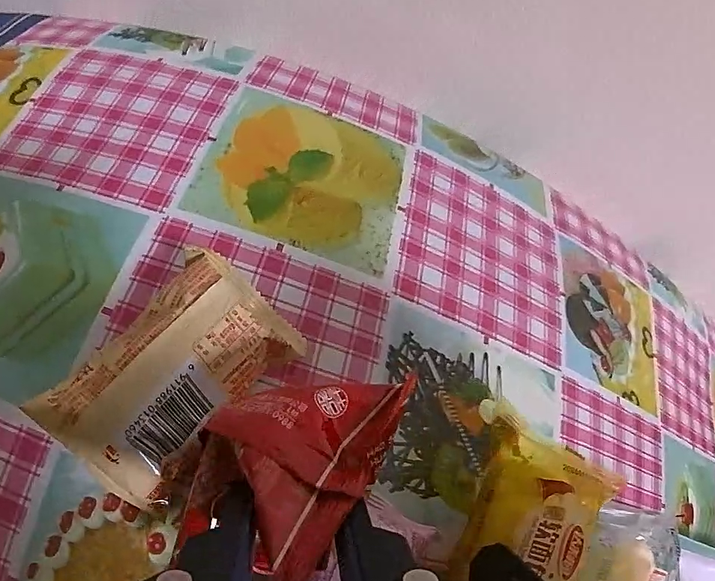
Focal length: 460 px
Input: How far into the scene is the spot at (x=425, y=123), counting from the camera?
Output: 13.3 inches
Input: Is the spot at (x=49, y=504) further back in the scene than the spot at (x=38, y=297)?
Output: nope
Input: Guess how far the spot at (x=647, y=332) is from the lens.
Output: 13.3 inches
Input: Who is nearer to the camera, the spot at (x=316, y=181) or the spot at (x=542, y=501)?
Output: the spot at (x=542, y=501)
